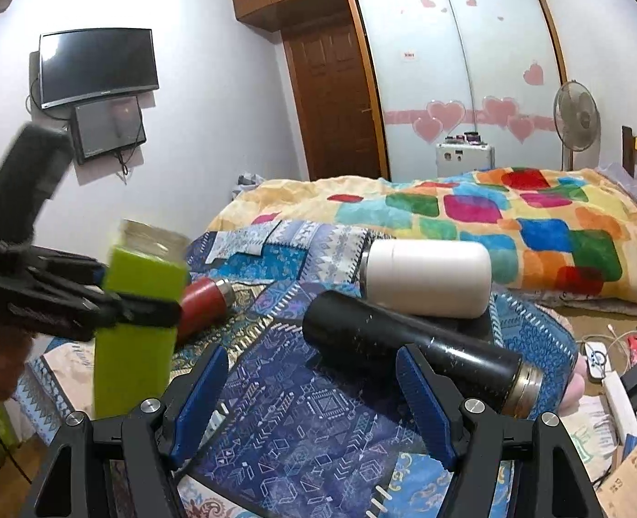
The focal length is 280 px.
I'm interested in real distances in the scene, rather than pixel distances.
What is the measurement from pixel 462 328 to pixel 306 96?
2902 millimetres

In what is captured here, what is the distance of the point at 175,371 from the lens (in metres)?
0.273

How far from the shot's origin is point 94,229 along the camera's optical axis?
103.1 cm

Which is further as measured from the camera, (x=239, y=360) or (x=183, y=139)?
(x=183, y=139)

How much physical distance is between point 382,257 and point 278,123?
265.9 cm

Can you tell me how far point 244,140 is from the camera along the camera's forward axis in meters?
2.077

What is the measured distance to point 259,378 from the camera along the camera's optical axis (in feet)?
0.843

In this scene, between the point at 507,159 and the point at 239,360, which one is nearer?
the point at 239,360

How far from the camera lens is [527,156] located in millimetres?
1542

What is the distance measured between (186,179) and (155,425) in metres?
1.772

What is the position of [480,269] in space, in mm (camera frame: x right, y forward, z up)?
(158, 245, -8)

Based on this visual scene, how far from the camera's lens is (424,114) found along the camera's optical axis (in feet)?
5.820

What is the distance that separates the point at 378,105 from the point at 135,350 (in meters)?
2.154

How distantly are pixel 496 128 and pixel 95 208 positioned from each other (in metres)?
2.479

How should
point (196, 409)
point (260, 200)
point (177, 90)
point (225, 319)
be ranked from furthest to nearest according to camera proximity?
1. point (177, 90)
2. point (260, 200)
3. point (225, 319)
4. point (196, 409)

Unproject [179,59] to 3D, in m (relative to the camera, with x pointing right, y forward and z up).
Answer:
(-0.893, 1.365, 1.344)

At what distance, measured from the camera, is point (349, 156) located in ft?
8.920

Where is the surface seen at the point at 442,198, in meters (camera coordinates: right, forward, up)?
(0.348, 0.735, 0.174)

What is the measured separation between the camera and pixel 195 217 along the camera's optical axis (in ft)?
5.441

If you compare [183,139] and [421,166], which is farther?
[421,166]

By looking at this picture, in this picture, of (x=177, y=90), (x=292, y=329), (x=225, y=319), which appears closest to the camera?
(x=292, y=329)

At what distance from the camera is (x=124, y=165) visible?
114.9cm

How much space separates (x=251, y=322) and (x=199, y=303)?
0.236 ft
